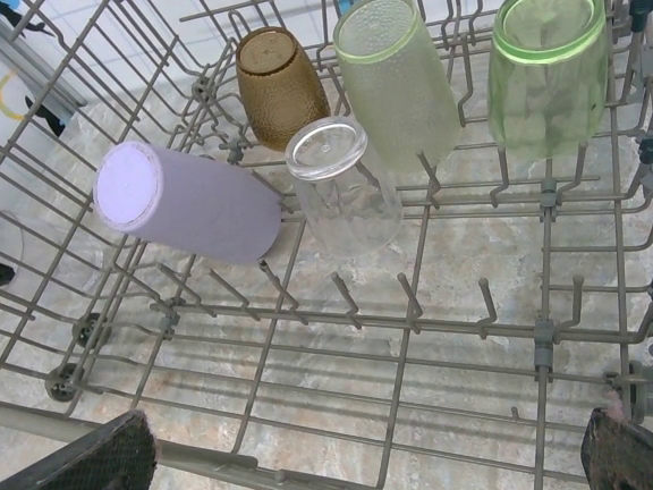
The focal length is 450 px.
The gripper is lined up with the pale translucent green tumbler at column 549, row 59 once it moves 108 mm right and 72 mm up.
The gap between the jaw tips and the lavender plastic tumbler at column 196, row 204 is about 252 mm.
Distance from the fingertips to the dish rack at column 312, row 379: 265 mm.
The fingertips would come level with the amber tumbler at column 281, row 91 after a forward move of 299 mm.
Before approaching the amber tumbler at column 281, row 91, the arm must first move 65 mm left and 49 mm up.
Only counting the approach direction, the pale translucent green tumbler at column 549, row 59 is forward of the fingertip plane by 218 mm.
